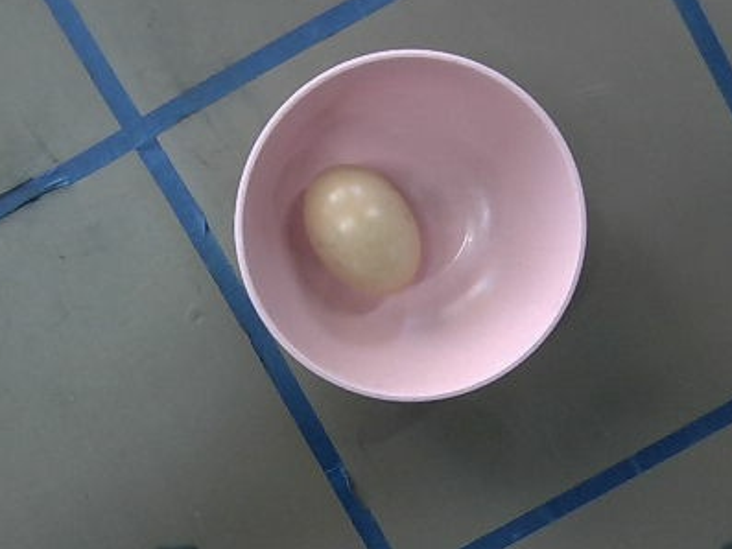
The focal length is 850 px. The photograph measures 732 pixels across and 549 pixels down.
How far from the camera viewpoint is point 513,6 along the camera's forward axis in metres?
0.371

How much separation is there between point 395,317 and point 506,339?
0.052 metres

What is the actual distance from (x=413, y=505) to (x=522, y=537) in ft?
0.172

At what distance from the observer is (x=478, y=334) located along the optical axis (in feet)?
1.155

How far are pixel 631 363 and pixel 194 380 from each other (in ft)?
0.650

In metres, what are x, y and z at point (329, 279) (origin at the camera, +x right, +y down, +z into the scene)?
(-0.016, 0.002, 0.371)

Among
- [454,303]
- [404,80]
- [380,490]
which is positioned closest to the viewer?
[404,80]

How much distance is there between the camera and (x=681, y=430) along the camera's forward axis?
0.390m

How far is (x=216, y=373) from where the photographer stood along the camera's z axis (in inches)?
15.25

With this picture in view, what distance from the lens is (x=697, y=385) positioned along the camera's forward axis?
1.272 ft

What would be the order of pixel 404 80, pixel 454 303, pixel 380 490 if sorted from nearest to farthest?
pixel 404 80
pixel 454 303
pixel 380 490

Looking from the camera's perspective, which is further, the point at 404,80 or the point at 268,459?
the point at 268,459

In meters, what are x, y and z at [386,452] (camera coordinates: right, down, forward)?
(0.009, 0.081, 0.391)

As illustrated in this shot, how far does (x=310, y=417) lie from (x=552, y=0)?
0.215 m

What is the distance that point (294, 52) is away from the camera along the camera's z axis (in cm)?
37.3

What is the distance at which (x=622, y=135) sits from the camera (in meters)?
0.377

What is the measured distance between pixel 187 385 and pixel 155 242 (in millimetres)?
66

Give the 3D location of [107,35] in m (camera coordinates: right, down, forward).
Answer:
(-0.112, -0.104, 0.372)

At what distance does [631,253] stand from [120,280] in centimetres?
22.9

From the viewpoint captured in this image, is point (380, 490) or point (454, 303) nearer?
point (454, 303)

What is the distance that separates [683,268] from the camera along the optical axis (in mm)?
383

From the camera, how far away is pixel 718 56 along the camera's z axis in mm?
373
